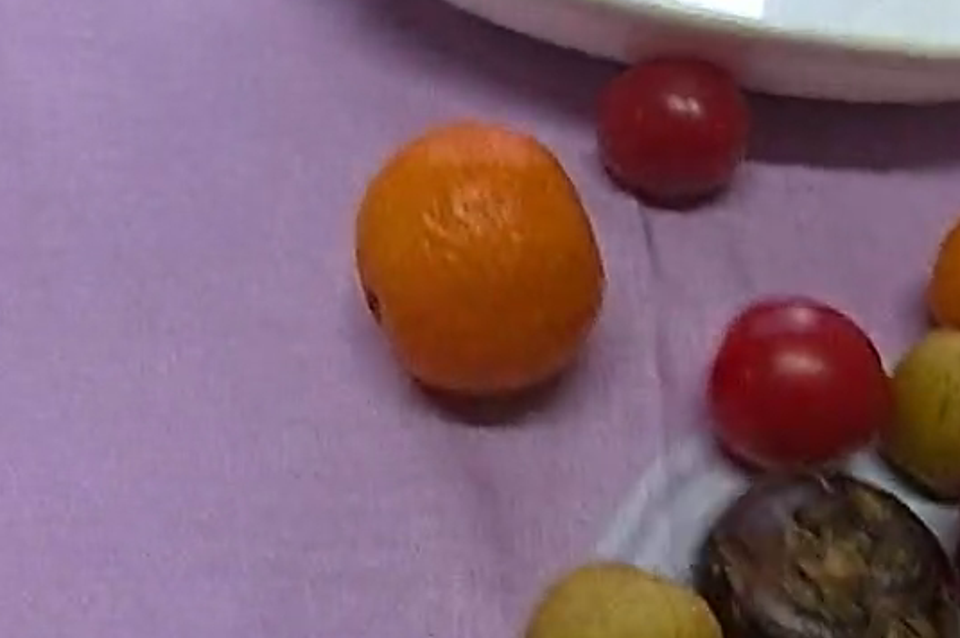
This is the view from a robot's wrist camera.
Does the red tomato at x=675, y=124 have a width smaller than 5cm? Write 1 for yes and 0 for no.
1

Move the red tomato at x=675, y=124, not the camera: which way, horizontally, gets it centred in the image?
Left.

